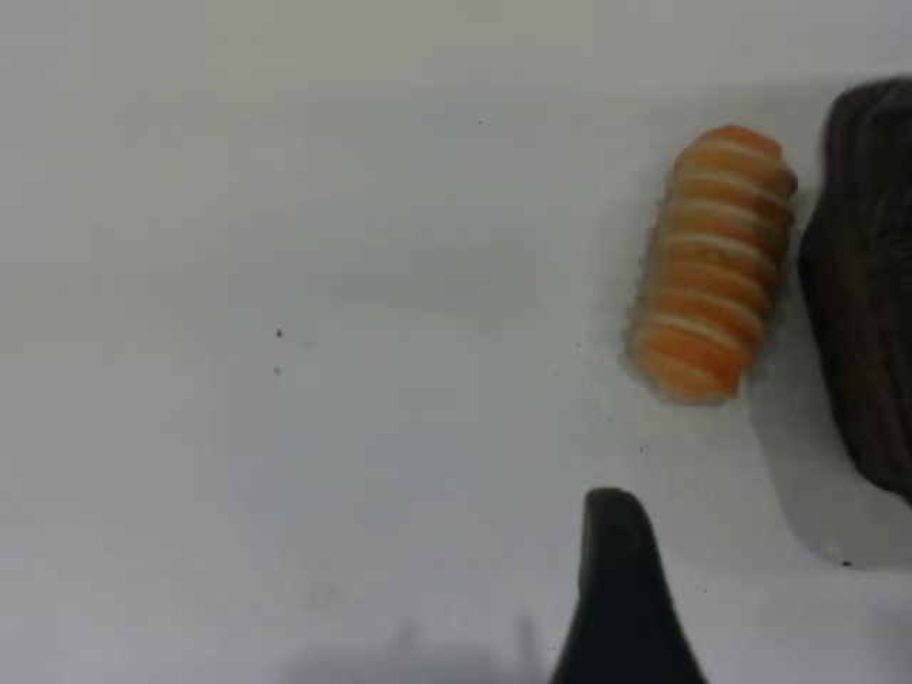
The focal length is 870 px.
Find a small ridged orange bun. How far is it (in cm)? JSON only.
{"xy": [710, 262], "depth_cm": 41.6}
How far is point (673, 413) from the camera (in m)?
0.435
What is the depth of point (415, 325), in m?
0.450
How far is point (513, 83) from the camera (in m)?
0.499
